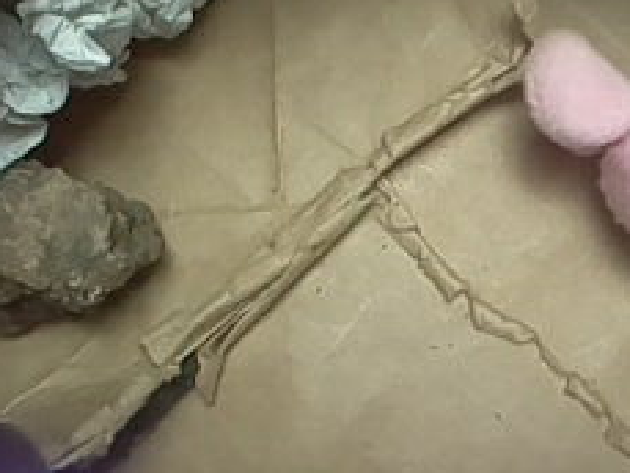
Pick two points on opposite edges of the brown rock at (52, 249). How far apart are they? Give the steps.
Real span: about 2.8 cm
Edge pixels: (5, 174), (91, 311)
Span in the image = sqrt((91 - 5)^2 + (311 - 174)^2) = 162 px
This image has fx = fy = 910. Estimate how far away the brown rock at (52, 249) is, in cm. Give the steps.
Distance = focal length * real span / span in the image = 910 * 2.8 / 162 = 15.7 cm
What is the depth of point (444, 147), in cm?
18.4
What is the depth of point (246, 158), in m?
0.184
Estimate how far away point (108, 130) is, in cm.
18.6
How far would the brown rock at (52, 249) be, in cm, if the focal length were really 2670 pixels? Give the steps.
Distance = focal length * real span / span in the image = 2670 * 2.8 / 162 = 46.1 cm
